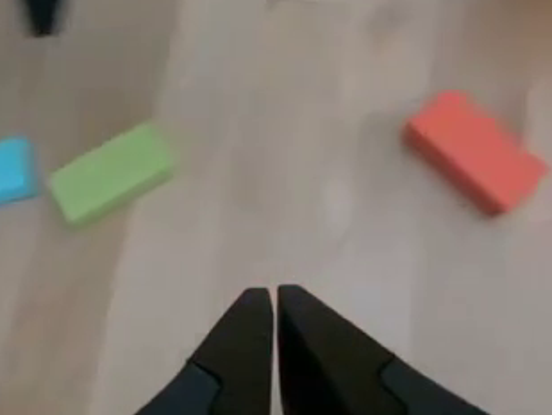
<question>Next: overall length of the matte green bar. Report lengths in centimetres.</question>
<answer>Looks like 6.0 cm.</answer>
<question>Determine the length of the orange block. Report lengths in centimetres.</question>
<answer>About 6.1 cm.</answer>
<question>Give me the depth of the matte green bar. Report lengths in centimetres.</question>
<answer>Its depth is about 29.1 cm.</answer>
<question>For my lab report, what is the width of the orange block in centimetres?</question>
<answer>Probably around 3.5 cm.</answer>
